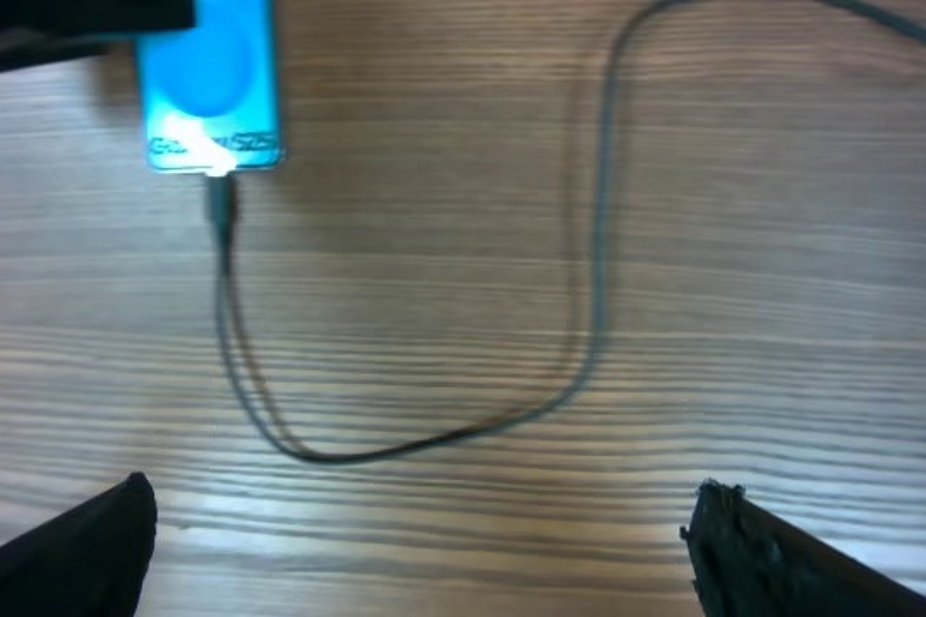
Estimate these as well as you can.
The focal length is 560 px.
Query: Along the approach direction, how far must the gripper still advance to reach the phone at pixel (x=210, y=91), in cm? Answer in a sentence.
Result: The axial distance from the jaws to the phone at pixel (x=210, y=91) is 21.4 cm.
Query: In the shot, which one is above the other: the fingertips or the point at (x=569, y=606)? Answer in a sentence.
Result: The fingertips appear above the point at (x=569, y=606) in the shot.
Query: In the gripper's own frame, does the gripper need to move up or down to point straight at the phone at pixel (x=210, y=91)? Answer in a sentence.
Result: In the end effector's frame, pointing straight at the phone at pixel (x=210, y=91) requires the gripper to move up.
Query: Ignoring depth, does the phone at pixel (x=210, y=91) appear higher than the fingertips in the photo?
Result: Yes.
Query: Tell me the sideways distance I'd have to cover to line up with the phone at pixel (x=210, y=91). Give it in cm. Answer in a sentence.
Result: The off-center distance of the phone at pixel (x=210, y=91) from the gripper centerline is 10.4 cm to the left.
